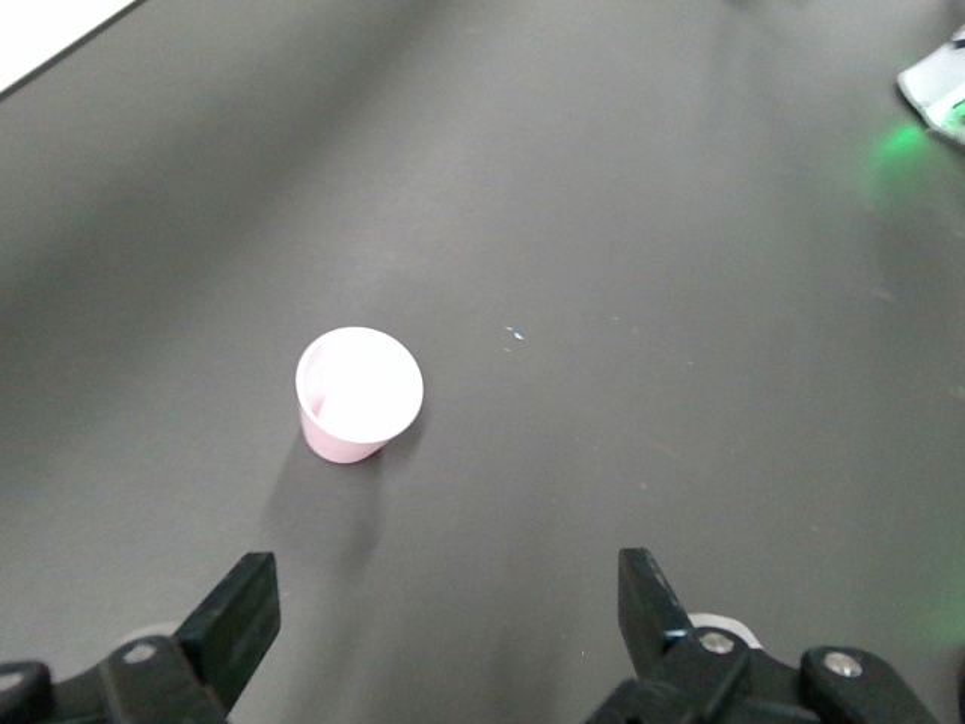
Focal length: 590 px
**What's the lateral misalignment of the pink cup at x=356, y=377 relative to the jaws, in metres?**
0.081 m left.

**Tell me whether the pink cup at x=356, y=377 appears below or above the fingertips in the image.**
Above.

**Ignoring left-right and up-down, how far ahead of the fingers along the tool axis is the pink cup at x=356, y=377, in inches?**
About 9.8 in.

